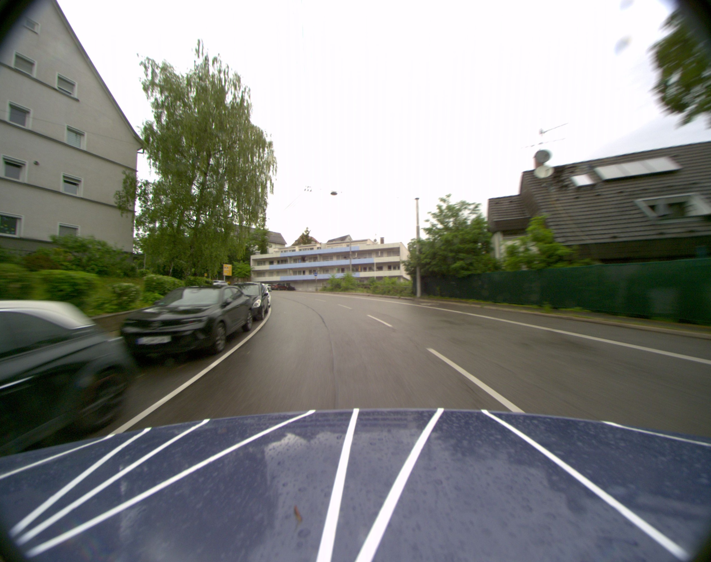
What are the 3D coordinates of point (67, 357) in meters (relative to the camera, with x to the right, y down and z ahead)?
(-3.01, 0.77, 2.60)

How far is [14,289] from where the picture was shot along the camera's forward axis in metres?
4.86

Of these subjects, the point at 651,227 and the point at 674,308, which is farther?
the point at 651,227

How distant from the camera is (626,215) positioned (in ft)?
38.9

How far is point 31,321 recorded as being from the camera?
2.44 meters

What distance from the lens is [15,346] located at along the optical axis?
2197 millimetres

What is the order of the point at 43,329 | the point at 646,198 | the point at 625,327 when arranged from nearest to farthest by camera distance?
the point at 43,329, the point at 625,327, the point at 646,198

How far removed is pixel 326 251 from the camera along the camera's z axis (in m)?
54.2

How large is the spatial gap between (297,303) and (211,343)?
554 inches

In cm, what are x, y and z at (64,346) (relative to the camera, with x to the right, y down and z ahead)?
(-303, 65, 258)

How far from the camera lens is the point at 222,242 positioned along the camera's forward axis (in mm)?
19799

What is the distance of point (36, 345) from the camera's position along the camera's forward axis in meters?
2.32

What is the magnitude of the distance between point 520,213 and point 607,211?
4.47 m

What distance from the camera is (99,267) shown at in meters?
12.7

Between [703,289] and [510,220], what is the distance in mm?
10230

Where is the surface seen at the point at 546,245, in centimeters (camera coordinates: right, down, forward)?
(908, -184, 1198)

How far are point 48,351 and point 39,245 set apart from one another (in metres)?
18.2

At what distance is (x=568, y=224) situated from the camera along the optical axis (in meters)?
12.5

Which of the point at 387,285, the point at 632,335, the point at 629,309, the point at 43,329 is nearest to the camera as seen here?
the point at 43,329

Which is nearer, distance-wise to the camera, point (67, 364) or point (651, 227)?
point (67, 364)

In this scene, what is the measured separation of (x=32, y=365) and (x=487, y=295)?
1639 centimetres

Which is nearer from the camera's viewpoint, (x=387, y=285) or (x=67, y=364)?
(x=67, y=364)

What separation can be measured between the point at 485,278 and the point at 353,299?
10.7 metres
